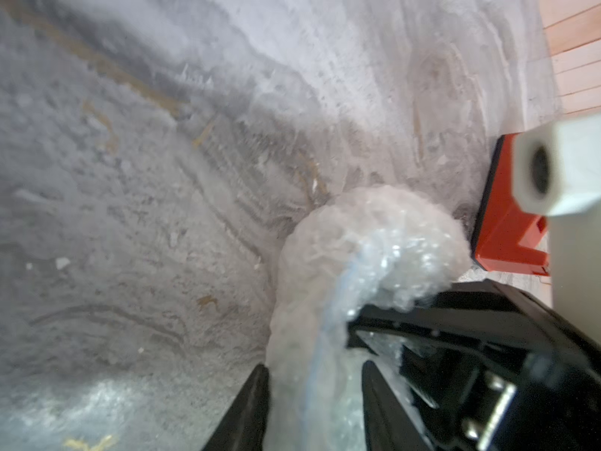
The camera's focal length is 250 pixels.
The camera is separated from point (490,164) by 28.8 cm.
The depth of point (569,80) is 43.9 cm.
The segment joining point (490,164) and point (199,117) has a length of 32.4 cm.
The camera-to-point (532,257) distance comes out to 23.5 cm.
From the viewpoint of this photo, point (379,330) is 11.1 cm away.
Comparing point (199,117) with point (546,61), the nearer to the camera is point (199,117).
